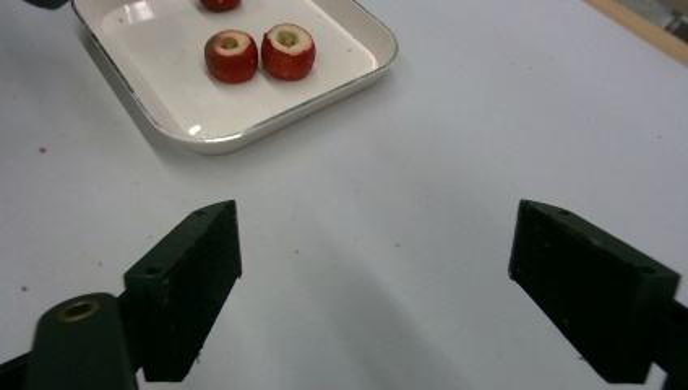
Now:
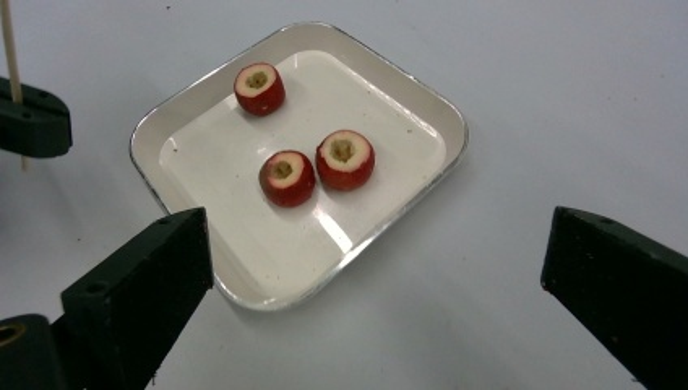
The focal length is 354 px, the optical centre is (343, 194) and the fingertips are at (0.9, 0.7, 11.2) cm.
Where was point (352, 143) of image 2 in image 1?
[297, 36]
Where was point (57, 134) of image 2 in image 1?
out of view
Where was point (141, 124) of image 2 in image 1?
out of view
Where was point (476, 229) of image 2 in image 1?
[392, 128]
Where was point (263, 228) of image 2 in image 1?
[200, 95]
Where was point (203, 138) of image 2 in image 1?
[153, 17]
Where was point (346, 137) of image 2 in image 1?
[293, 30]
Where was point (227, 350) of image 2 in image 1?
[144, 185]
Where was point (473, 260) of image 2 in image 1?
[385, 150]
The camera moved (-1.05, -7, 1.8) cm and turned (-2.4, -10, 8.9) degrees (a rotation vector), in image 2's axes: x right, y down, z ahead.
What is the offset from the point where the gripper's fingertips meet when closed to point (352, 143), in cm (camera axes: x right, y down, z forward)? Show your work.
Same point in image 1: (297, 36)
Lens distortion: small
Without the rotation = (297, 36) rotated by (2.4, 10, -8.9) degrees = (333, 25)
Shift in y = 25 - 143 = -118 px
Pixels from centre = 25 - 194 = -169 px
Depth = (focal length * move down - pixels from centre * move ahead) / shift = (354 * (-7) - (-169) * 1.8) / (-118) = (-2478 - (-304.2)) / (-118) = -2173.8 / (-118) = 18.4 cm
Right of the camera = (x - centre x) * depth / focal length = (352 - 343) * 18.4 / 354 = 0.5 cm
Down from the camera = (y - centre y) * depth / focal length = (143 - 194) * 18.4 / 354 = -2.7 cm
Offset = (right, down, depth) - fingertips = (0.5, -2.7, 18.4) - (0.9, 0.7, 11.2) = (-0.4, -3.4, 7.2) cm
If I closed now, would that point be between the fingertips? no
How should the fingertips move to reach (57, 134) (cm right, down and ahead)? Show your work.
Same point in image 1: out of view, so can't triangulate
Estimated depth: about 14.1 cm
Right of the camera = (x - centre x) * depth / focal length = (57 - 343) * 14.1 / 354 = -11.4 cm
Down from the camera = (y - centre y) * depth / focal length = (134 - 194) * 14.1 / 354 = -2.4 cm
Offset = (right, down, depth) - fingertips = (-11.4, -2.4, 14.1) - (0.9, 0.7, 11.2) = (-12.3, -3.1, 2.9) cm
If I closed now, would that point be between the fingertips? no
